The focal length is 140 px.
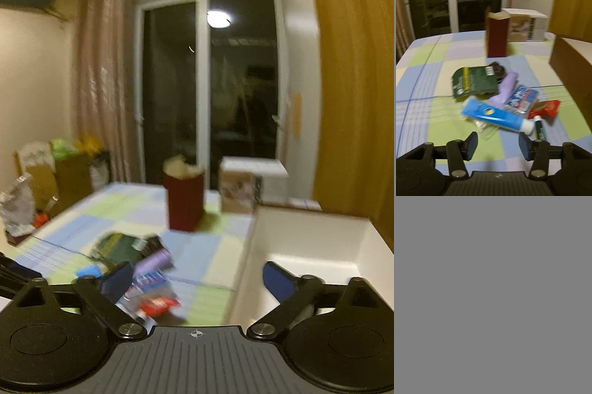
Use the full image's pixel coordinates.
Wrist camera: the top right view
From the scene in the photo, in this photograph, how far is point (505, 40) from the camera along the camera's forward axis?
0.422 meters

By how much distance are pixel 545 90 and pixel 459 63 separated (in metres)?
0.285

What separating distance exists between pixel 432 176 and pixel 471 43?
56.5 cm

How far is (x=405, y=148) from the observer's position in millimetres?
227

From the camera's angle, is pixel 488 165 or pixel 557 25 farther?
pixel 557 25

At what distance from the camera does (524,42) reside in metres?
0.570

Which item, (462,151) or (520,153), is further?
(520,153)

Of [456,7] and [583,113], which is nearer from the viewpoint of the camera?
[583,113]

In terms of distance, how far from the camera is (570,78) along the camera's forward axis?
13.24 inches

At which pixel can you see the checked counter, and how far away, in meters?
(416,87), 0.353 meters

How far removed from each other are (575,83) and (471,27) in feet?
5.672

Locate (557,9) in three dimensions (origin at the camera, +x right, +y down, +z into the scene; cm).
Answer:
(36.5, -52.3, 60.6)

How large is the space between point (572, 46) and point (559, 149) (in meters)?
0.323

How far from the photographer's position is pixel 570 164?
2.33 inches

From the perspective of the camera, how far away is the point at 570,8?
59.7 centimetres

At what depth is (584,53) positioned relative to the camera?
0.431 meters

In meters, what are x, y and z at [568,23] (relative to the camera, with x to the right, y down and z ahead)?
(0.470, -0.485, 0.674)

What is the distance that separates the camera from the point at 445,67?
421mm
